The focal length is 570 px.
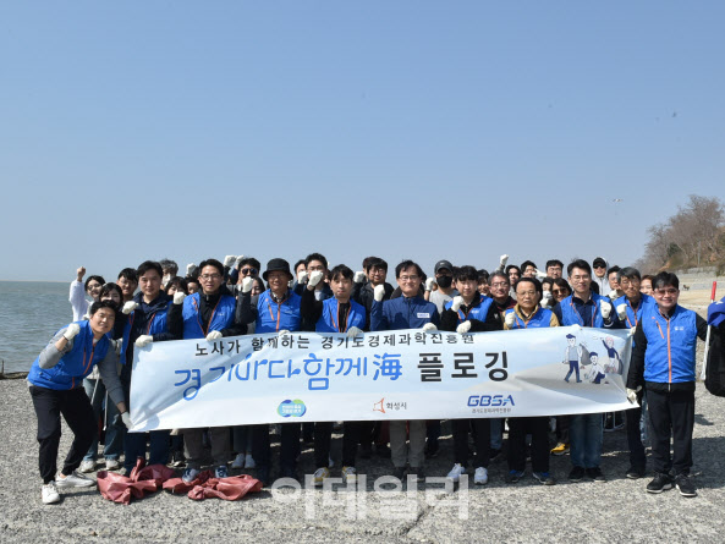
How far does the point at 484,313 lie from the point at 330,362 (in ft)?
4.95

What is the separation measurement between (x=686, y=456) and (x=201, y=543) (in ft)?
12.8

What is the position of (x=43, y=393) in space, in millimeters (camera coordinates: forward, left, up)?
(4676, 2617, -994)

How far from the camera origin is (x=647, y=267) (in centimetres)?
7176

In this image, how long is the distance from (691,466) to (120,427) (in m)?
5.33

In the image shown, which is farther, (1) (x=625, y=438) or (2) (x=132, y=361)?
(1) (x=625, y=438)

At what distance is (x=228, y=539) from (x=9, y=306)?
2231 inches

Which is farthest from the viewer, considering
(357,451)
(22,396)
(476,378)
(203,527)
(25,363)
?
(25,363)

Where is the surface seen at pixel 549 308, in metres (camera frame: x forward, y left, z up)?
(5.39, -1.79, -0.35)

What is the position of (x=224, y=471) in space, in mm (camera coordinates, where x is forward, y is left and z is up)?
(5034, 1224, -1768)

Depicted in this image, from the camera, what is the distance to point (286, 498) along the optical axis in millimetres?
4652

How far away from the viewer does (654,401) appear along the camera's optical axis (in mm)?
4775

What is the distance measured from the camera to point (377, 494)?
188 inches

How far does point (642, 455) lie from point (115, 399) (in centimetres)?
473

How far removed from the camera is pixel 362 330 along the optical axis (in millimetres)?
5332

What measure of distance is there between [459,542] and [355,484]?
1338 mm

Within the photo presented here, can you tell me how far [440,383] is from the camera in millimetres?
4961

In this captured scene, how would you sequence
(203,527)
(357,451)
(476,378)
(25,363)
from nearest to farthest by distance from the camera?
(203,527) < (476,378) < (357,451) < (25,363)

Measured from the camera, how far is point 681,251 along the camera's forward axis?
63.3 m

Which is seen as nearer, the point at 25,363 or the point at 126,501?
the point at 126,501

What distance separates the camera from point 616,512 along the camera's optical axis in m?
4.32

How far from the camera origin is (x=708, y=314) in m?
4.80

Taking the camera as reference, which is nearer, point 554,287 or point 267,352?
point 267,352
